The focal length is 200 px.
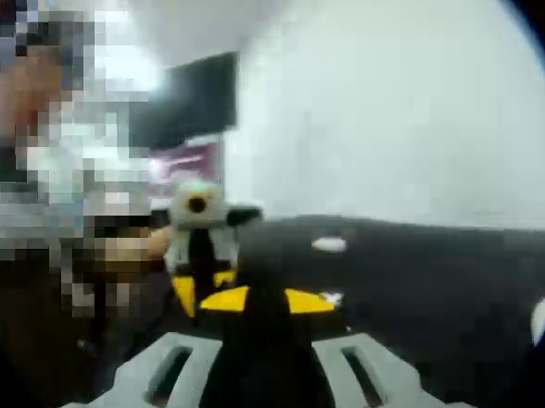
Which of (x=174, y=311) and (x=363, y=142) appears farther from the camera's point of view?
(x=363, y=142)

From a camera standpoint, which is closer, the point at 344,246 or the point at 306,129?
the point at 344,246

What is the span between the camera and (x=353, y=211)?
2.323ft

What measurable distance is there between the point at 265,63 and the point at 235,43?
83.9 centimetres

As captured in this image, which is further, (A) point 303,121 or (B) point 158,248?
(A) point 303,121

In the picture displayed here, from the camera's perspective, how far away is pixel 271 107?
1.181 meters

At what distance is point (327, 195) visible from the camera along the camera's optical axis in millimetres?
836

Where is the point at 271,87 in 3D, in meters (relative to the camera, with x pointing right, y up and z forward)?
(-0.005, 0.784, 1.149)

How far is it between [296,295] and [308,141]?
0.898 m

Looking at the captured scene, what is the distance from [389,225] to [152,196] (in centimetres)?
100.8

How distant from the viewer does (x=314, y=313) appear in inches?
3.09

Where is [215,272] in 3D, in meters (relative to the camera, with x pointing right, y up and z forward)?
(-0.064, -0.078, 0.205)

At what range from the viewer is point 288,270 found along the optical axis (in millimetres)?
293

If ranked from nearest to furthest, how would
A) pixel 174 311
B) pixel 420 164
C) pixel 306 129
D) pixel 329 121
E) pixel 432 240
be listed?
pixel 174 311 → pixel 432 240 → pixel 420 164 → pixel 329 121 → pixel 306 129

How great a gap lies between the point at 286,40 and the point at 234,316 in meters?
1.363

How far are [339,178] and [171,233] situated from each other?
673mm

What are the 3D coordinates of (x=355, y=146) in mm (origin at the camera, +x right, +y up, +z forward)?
(306, 210, 653)

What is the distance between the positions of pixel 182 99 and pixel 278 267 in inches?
32.83

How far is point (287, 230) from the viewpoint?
60.1 cm

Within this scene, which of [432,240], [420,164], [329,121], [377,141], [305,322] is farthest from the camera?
[329,121]

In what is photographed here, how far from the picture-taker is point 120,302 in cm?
17.3

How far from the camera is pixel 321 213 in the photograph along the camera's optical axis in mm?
894

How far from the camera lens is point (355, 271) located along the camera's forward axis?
25.7 cm
